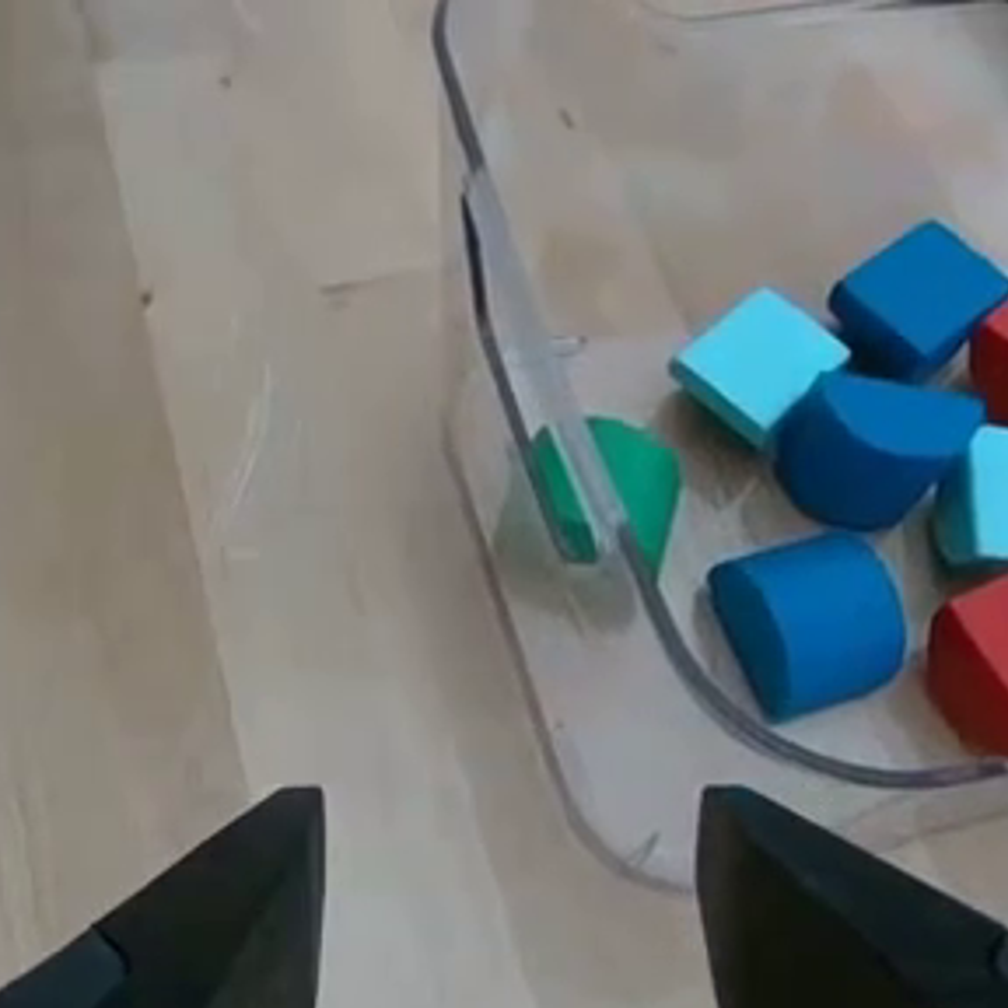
- Compared with 70 mm, is the blue block @ (806, 607) narrower?
[A] Yes
[B] No
- A
- State which way the blue block @ (806, 607) must move sideways for it to be horizontally centred in the photo.
[A] left
[B] right
- A
